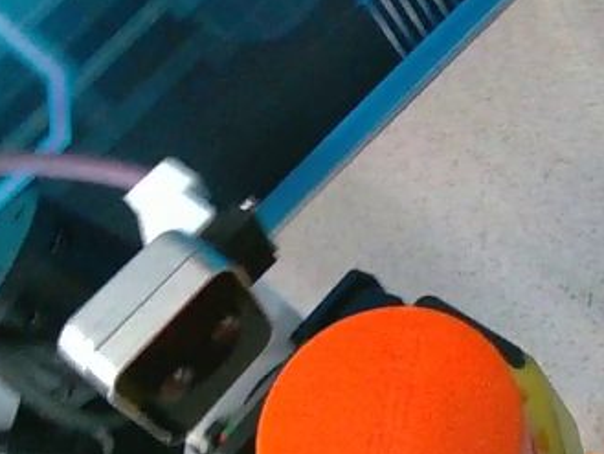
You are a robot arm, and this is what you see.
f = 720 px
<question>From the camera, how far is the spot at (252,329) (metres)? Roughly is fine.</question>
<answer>0.20 meters</answer>
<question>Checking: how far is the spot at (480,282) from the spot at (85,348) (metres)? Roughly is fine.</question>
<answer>0.46 meters</answer>
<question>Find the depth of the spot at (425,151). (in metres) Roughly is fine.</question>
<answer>0.73 meters</answer>
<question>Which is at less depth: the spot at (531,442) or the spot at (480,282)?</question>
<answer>the spot at (531,442)</answer>
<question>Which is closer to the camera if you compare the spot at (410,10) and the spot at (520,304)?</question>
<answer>the spot at (520,304)</answer>
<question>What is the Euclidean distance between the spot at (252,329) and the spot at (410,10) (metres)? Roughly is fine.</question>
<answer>0.71 meters</answer>
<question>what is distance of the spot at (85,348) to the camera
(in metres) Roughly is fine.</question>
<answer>0.17 meters</answer>
